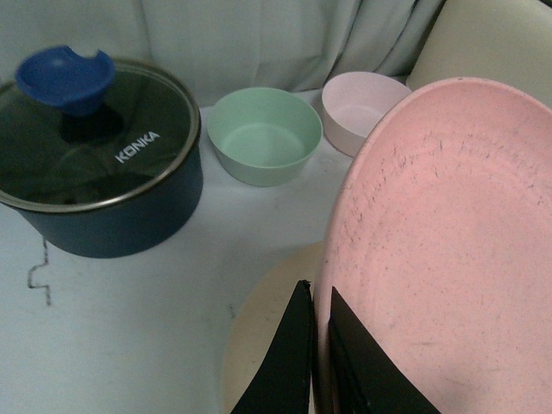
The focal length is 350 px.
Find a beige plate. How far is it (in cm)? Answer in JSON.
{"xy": [260, 346], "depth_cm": 24.4}
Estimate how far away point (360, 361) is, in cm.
6.9
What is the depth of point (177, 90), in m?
0.293
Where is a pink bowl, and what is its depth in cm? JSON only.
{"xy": [358, 107], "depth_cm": 43.8}
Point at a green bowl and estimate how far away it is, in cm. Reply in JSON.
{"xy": [263, 137], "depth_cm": 39.6}
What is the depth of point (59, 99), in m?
0.219
